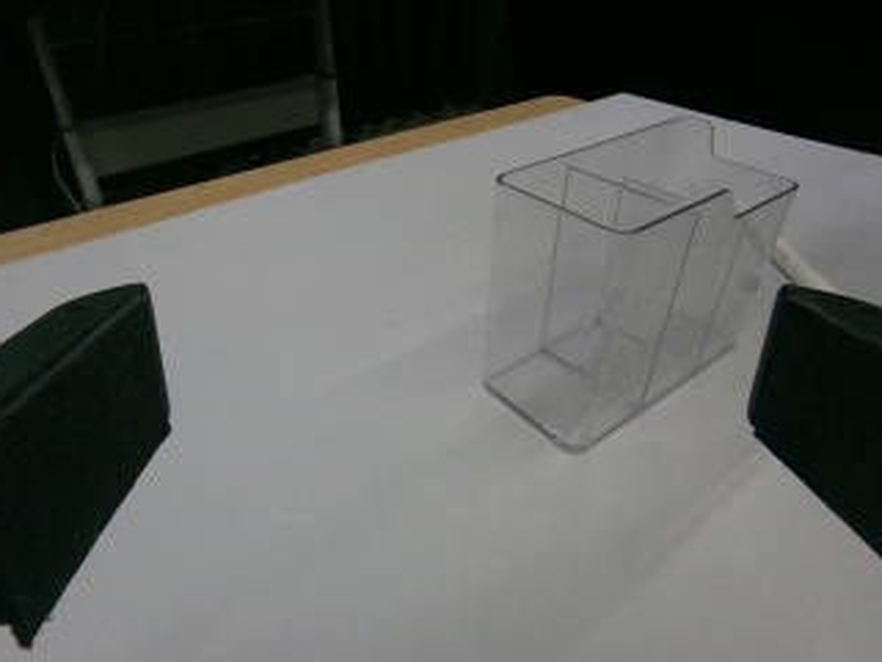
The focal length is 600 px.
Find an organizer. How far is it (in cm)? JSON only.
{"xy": [627, 299], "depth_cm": 20.9}
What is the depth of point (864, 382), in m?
0.072
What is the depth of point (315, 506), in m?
0.236
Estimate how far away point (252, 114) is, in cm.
182.7
